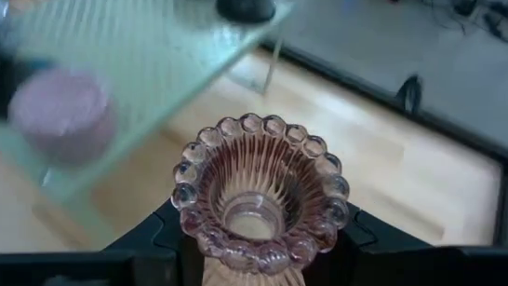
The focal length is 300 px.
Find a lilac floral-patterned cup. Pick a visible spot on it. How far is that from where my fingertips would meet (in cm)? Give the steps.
Where the fingertips would meet: pixel (252, 190), depth ≈ 10.9 cm
Lilac floral-patterned cup: pixel (60, 111), depth ≈ 19.7 cm
Forward = object depth − fingertip depth = 19.7 − 10.9 = 8.8 cm
Right of the fingertips ≈ -11.6 cm
Down from the fingertips ≈ -3.7 cm
Straight-line distance = √(forward² + right² + down²) = √(8.8² + (-11.6)² + (-3.7)²) = 15.0 cm
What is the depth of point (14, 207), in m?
0.336
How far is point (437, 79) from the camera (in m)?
1.657
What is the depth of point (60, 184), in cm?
20.7
